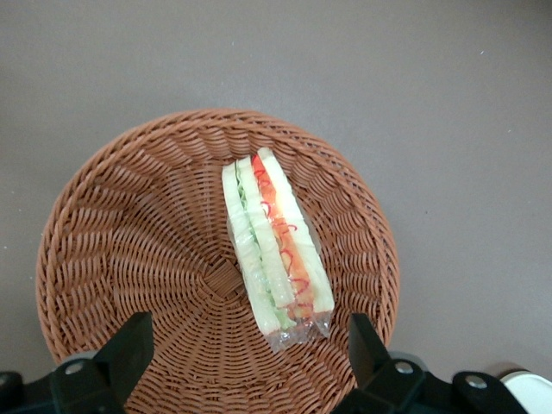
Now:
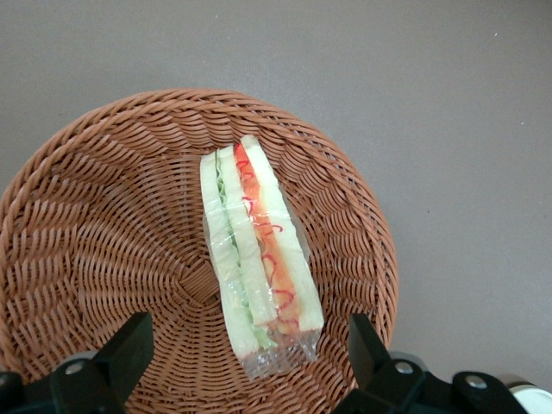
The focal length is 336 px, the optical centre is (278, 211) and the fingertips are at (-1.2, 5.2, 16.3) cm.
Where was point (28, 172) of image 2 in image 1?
[75, 183]
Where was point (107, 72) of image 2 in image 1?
[138, 94]
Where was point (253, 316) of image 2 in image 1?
[275, 300]
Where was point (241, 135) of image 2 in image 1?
[258, 148]
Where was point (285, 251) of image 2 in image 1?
[300, 246]
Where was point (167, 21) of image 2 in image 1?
[190, 49]
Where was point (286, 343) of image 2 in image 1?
[304, 321]
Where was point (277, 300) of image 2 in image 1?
[295, 286]
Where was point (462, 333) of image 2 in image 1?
[461, 323]
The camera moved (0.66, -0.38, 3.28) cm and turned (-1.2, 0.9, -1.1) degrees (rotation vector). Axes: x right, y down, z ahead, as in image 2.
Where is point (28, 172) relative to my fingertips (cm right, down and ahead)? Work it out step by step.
Match in image 1: (75, 183)
Lens distortion: small
Corrected for the turn = (75, 183) rotated by (1.2, -0.9, 1.1) degrees = (68, 172)
Parallax in x = 68 - 28 = 40 px
Pixels from centre = 68 - 278 = -210 px
Depth = (focal length * move right - pixels from centre * move ahead) / parallax = (336 * 0.66 - (-210) * 3.28) / 40 = (221.76 - (-688.8)) / 40 = 910.56 / 40 = 22.8 cm
Right of the camera ≈ -17.2 cm
Down from the camera ≈ -2.7 cm
Offset = (right, down, depth) - fingertips = (-17.2, -2.7, 22.8) - (-1.2, 5.2, 16.3) = (-16.0, -7.9, 6.5) cm
Between the fingers? no
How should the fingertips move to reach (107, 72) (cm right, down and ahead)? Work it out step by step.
Match in image 1: (138, 94)
Lens distortion: small
Corrected for the turn = (138, 94) rotated by (1.2, -0.9, 1.1) degrees = (133, 82)
Parallax in x = 133 - 107 = 26 px
Pixels from centre = 133 - 278 = -145 px
Depth = (focal length * move right - pixels from centre * move ahead) / parallax = (336 * 0.66 - (-145) * 3.28) / 26 = (221.76 - (-475.6)) / 26 = 697.36 / 26 = 26.8 cm
Right of the camera ≈ -13.8 cm
Down from the camera ≈ -11.3 cm
Offset = (right, down, depth) - fingertips = (-13.8, -11.3, 26.8) - (-1.2, 5.2, 16.3) = (-12.6, -16.5, 10.5) cm
Between the fingers? no
